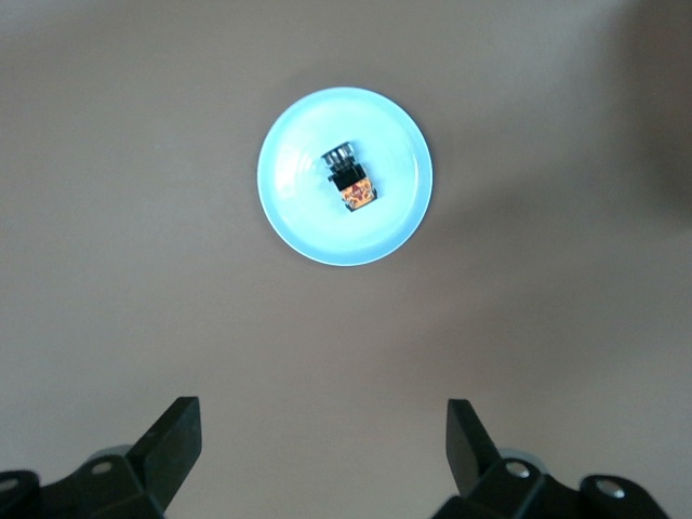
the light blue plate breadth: 18 centimetres
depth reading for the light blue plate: 46 centimetres
